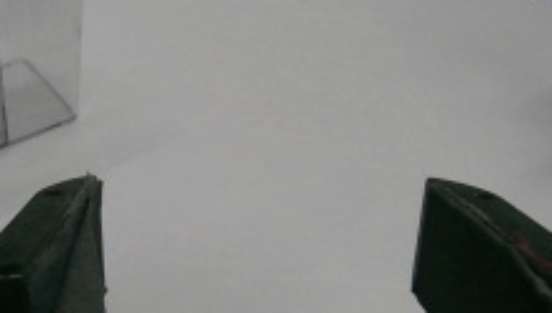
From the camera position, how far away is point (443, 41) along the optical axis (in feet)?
1.49

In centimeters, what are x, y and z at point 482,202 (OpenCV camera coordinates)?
(3.3, 0.8, 9.3)

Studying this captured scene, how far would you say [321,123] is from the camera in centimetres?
34.1

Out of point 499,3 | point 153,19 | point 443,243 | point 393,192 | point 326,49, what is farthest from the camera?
point 499,3

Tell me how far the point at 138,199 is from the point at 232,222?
0.154ft

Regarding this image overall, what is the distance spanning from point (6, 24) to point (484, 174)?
0.910 ft

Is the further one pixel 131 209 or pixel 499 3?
pixel 499 3

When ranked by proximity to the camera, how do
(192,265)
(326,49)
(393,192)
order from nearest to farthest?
1. (192,265)
2. (393,192)
3. (326,49)

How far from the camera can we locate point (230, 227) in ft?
0.87

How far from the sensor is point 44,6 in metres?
0.22

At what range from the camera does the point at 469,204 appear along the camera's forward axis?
0.09 metres

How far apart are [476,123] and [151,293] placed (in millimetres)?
257

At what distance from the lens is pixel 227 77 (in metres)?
0.35

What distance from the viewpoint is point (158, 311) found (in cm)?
22.2

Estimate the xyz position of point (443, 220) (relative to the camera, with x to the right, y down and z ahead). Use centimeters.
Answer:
(2.7, 1.1, 9.5)

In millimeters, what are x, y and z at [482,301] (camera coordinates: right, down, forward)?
(30, 22, 85)

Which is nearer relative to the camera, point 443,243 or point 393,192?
point 443,243

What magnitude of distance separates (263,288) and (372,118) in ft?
0.51

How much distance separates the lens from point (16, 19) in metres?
0.21

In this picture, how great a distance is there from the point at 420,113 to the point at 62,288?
0.33 m

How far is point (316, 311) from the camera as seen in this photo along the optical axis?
0.24 m

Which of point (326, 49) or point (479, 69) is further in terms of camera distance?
point (479, 69)

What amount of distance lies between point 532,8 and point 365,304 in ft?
1.32
